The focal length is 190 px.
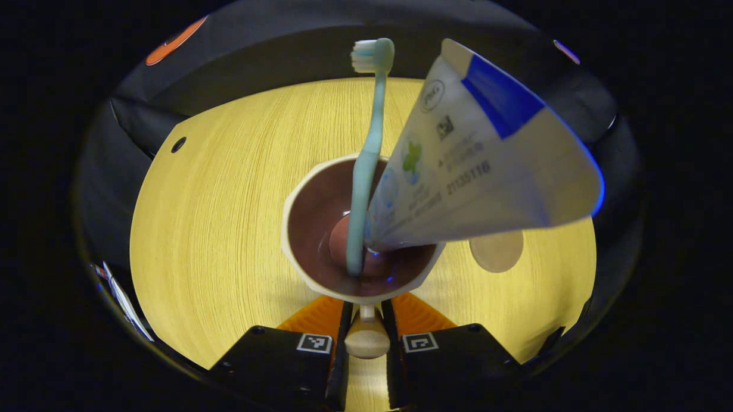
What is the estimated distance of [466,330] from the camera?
2.30 inches

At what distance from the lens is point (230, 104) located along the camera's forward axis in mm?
247

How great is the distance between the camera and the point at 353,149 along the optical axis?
0.194 metres

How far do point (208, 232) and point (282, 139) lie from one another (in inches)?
5.87

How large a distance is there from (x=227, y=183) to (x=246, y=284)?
12.8 centimetres

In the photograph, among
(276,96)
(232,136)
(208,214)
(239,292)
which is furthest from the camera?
(276,96)

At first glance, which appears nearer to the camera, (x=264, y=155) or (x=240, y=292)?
(x=240, y=292)

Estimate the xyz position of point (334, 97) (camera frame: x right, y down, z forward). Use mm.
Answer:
(-47, -180, 236)

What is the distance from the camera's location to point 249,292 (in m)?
0.132

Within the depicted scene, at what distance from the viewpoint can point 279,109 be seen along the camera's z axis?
0.746 ft

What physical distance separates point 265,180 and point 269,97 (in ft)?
0.667

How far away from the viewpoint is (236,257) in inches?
5.68

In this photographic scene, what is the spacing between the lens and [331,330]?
72 mm

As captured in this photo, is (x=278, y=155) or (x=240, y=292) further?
(x=278, y=155)

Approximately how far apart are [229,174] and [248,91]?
0.703ft

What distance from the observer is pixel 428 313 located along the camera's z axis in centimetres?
8.4

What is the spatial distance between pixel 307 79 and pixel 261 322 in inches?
15.39

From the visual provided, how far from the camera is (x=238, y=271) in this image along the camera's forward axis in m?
0.139

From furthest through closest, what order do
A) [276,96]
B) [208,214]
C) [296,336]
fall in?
[276,96], [208,214], [296,336]

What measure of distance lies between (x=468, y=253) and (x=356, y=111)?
22.7cm

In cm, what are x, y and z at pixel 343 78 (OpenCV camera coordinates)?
(-4.0, -25.1, 26.0)

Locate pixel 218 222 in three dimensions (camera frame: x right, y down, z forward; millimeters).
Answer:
(-157, 19, 157)

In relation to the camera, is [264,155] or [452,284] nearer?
[452,284]
